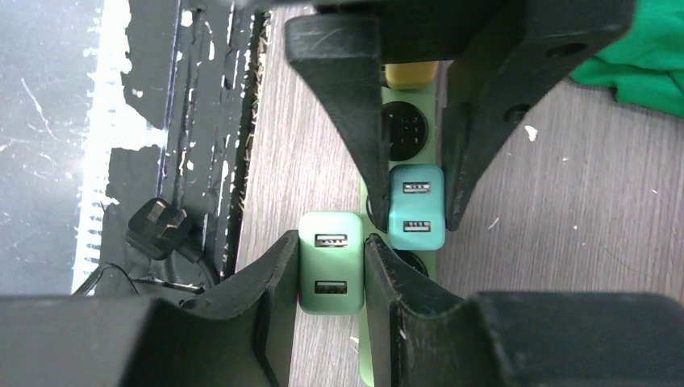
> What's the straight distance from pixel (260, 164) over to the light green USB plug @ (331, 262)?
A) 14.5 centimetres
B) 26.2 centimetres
A
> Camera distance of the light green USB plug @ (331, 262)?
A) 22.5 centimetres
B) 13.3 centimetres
B
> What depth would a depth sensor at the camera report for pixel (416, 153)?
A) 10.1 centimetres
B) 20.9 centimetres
B
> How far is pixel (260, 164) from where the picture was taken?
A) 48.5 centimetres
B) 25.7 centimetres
B
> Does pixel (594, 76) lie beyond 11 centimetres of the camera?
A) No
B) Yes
B
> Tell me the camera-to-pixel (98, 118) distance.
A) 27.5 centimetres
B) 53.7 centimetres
A
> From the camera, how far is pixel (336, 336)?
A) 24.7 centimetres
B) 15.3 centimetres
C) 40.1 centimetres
A
